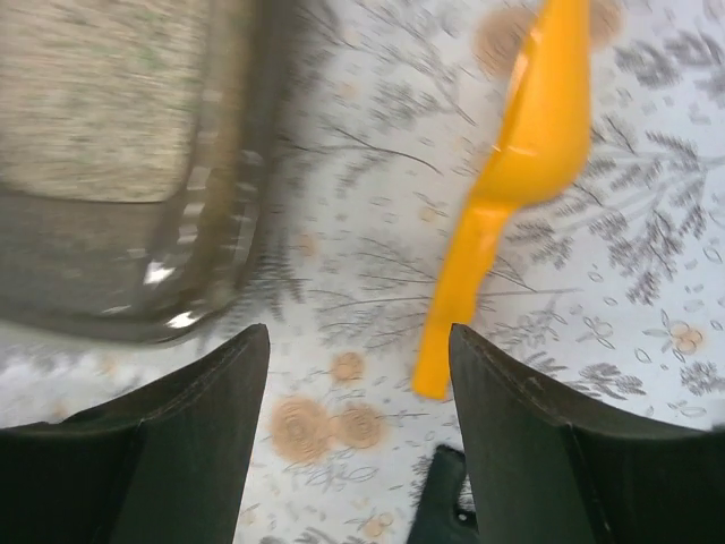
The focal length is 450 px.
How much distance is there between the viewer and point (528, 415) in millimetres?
79

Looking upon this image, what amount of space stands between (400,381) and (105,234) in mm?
181

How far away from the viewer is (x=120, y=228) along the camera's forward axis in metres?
0.219

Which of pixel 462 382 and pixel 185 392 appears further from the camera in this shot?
pixel 462 382

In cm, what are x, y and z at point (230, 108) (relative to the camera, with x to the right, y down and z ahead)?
(-5.9, -7.5, 19.7)

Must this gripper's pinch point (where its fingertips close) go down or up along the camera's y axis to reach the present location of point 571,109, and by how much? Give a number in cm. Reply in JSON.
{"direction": "up", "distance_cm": 9.0}

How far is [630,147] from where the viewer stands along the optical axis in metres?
0.232

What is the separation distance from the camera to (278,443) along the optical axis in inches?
11.65

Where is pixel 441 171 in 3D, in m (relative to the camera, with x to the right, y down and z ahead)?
(0.045, -0.061, 0.256)

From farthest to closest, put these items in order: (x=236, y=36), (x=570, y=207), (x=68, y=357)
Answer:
(x=68, y=357), (x=570, y=207), (x=236, y=36)

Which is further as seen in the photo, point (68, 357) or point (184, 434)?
point (68, 357)

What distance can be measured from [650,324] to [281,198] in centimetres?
22.3

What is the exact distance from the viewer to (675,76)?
0.736 feet

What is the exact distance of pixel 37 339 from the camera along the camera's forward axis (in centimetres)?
33.7

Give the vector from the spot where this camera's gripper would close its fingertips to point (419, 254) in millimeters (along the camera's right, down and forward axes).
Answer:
(35, -32, 114)

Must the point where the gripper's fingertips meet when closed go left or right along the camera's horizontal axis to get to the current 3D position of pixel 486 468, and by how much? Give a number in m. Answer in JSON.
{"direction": "right", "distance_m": 0.031}

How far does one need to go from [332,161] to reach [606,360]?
194 millimetres

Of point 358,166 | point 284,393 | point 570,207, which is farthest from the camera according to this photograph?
point 284,393

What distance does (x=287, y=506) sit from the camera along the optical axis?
299 millimetres

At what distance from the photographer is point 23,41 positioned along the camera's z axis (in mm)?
290

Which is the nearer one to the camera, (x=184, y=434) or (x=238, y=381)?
(x=184, y=434)

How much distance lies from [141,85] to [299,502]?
0.943 feet

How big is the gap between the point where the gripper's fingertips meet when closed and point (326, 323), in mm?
133

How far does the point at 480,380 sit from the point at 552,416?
3.5cm

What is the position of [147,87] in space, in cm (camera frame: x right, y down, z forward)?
(-13.4, -11.8, 27.5)

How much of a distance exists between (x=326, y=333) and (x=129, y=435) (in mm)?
220

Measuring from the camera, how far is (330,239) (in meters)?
0.275
